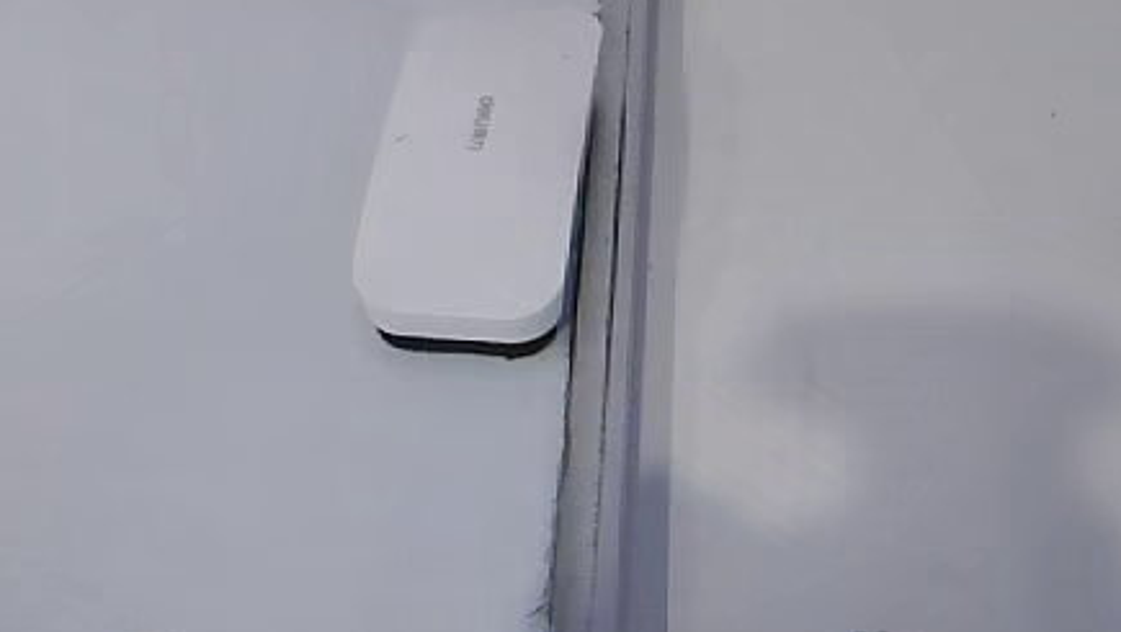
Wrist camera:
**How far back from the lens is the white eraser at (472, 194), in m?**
Maybe 0.367 metres.

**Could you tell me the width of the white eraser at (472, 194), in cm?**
roughly 6.2 centimetres

